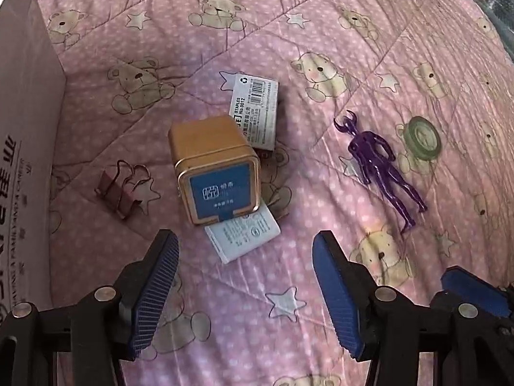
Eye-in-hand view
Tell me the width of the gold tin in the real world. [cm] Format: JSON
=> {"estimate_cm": 4.6}
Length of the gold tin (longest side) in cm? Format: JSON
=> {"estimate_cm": 6.6}
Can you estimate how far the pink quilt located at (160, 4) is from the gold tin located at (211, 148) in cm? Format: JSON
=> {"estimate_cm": 21.7}
